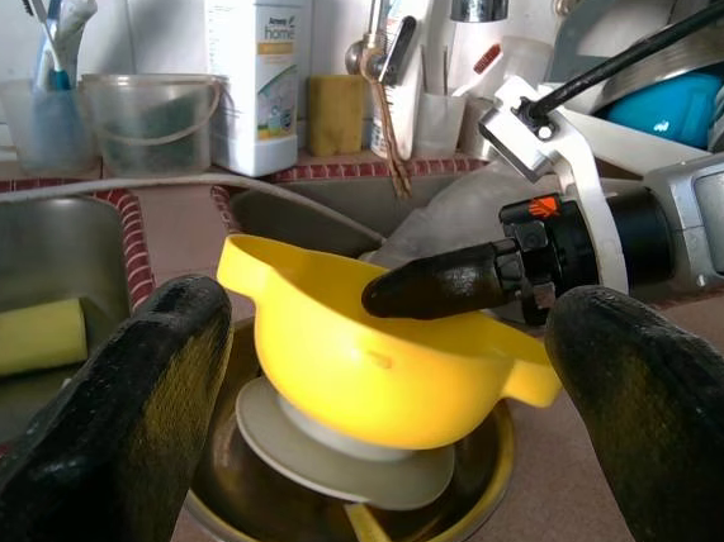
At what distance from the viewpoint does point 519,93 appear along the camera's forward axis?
228 mm

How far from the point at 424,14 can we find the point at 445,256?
0.42m

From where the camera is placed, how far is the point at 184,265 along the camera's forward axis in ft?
1.20

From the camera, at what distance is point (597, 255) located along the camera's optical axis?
227 mm

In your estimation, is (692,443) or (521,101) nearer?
(692,443)

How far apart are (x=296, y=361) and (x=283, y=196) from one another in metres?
0.38

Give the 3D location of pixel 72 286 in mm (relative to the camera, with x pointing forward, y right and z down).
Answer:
(505, -290, 16)

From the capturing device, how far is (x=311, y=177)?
0.57m

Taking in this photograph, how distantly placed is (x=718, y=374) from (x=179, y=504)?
0.08 meters

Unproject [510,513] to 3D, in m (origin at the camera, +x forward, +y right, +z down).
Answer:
(0.212, 0.062, 0.101)

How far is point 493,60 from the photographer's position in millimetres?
637

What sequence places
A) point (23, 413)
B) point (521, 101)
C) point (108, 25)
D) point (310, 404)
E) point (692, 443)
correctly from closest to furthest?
point (692, 443) → point (310, 404) → point (521, 101) → point (23, 413) → point (108, 25)

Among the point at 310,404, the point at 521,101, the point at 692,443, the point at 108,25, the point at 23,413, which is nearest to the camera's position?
the point at 692,443

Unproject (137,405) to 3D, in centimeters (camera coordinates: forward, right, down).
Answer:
(6.0, -2.7, 1.6)

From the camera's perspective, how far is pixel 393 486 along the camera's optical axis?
0.20 m

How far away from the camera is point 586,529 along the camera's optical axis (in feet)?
0.68

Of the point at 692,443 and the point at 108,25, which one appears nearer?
the point at 692,443

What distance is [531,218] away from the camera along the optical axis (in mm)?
239

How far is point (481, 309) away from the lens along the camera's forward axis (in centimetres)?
24.3

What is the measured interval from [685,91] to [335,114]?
411 mm

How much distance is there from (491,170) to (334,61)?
233 mm

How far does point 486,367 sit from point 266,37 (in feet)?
1.35

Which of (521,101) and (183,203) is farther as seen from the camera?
(183,203)
